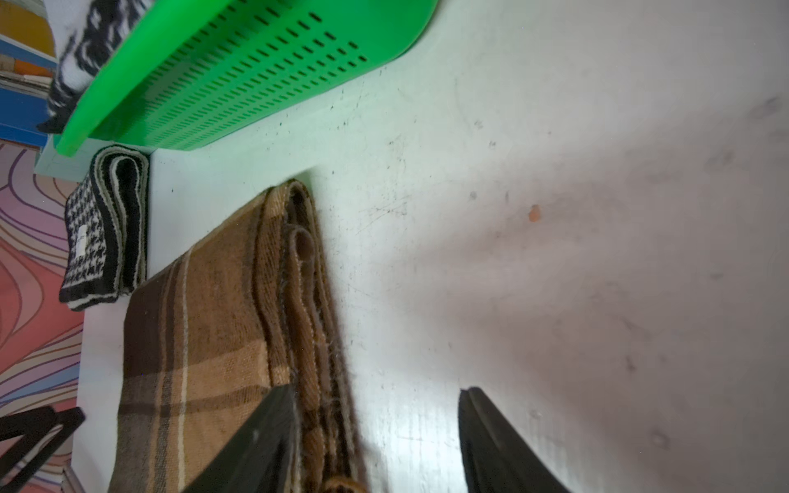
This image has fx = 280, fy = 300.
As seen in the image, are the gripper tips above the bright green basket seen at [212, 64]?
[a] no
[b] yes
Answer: [a] no
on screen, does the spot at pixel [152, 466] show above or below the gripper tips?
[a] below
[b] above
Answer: [a] below
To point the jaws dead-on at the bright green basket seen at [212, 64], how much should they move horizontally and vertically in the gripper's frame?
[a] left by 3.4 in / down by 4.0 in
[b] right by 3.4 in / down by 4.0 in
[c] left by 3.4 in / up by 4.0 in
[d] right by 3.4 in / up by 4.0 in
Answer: [c] left by 3.4 in / up by 4.0 in
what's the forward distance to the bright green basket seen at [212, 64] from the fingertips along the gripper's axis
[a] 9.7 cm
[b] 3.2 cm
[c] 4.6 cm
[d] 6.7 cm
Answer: [a] 9.7 cm
